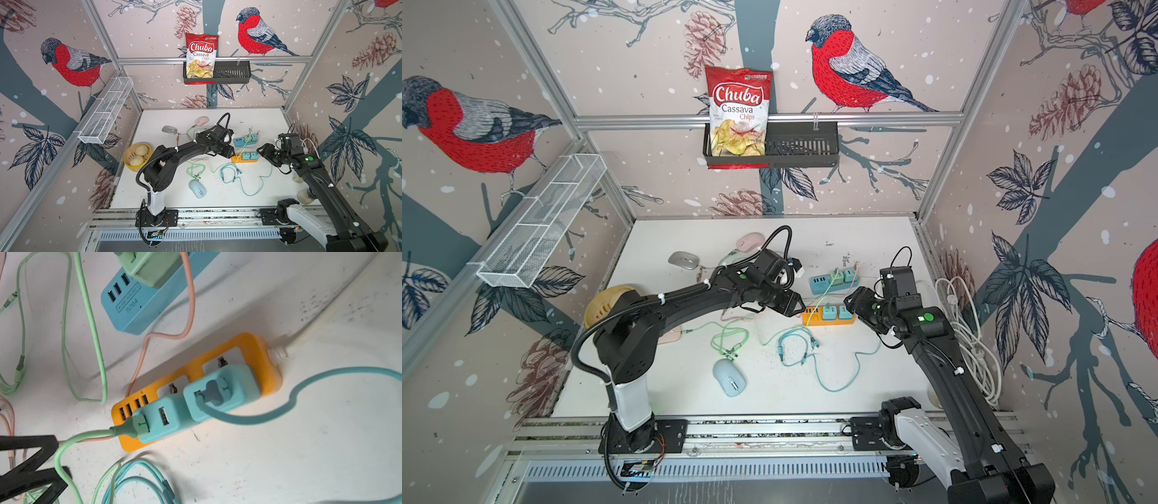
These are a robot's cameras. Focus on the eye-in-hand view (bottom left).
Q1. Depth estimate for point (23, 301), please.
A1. 15.0 inches

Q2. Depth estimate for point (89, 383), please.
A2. 13.1 inches

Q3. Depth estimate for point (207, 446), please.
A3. 10.8 inches

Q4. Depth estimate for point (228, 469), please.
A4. 10.5 inches

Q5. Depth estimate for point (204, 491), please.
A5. 10.9 inches

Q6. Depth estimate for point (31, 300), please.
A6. 14.7 inches

